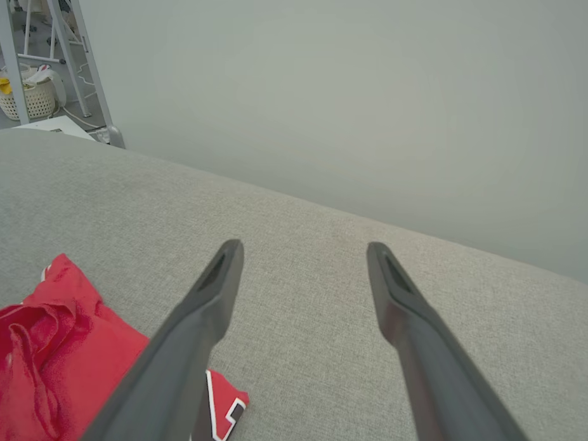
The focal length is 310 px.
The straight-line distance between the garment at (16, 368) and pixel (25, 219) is 219 millimetres.
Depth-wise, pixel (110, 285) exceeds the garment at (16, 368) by 100 millimetres.
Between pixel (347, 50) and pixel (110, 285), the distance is 431 millimetres.
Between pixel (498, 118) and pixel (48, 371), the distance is 555 millimetres.
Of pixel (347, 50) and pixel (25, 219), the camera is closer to pixel (25, 219).
